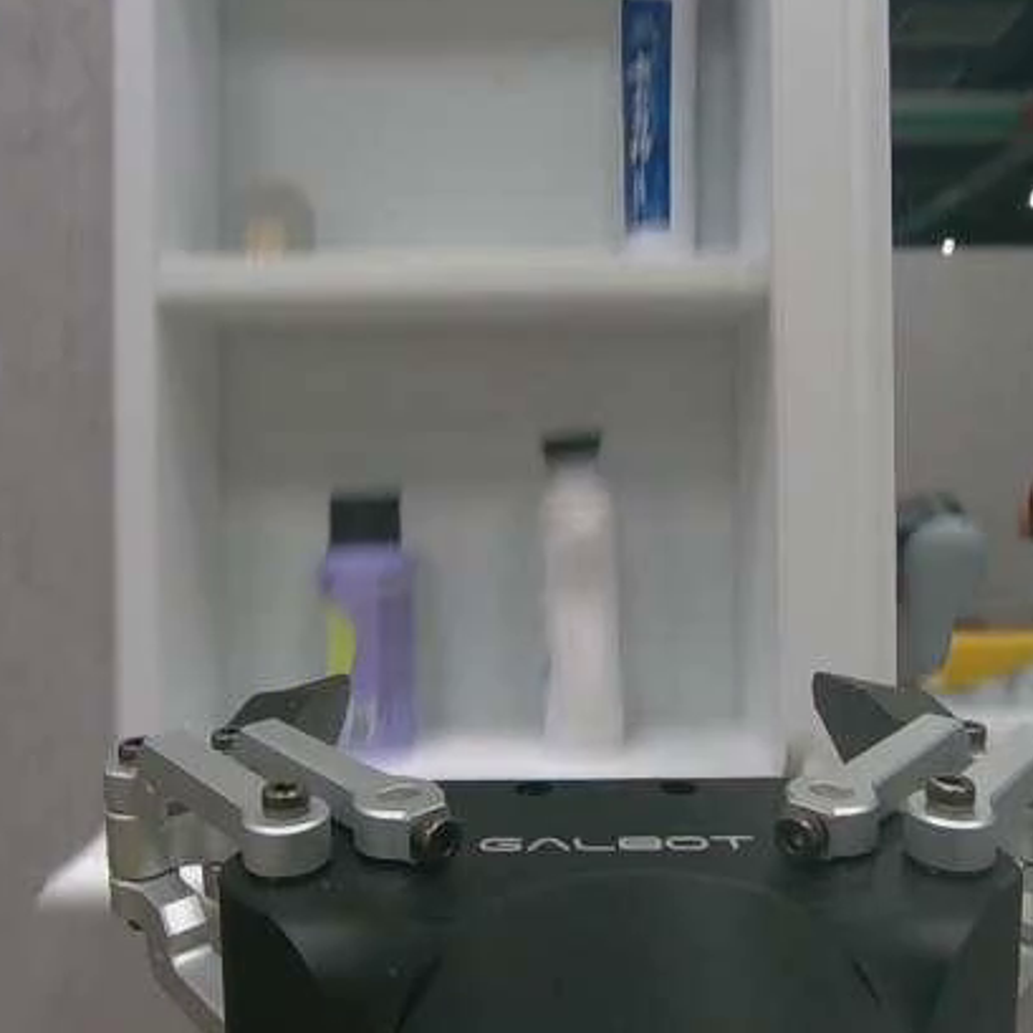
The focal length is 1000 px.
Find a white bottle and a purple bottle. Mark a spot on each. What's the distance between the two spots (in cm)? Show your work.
White bottle: pixel (582, 592), depth ≈ 45.9 cm
Purple bottle: pixel (367, 617), depth ≈ 45.3 cm
Difference across the image ≈ 9.8 cm
Depth difference = 45.9 − 45.3 = 0.6 cm
Straight-line distance = √(difference across the image² + depth difference²) = √(9.8² + 0.6²) = 9.8 cm
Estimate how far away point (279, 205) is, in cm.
47.2
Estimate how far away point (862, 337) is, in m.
0.406
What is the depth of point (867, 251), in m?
0.407
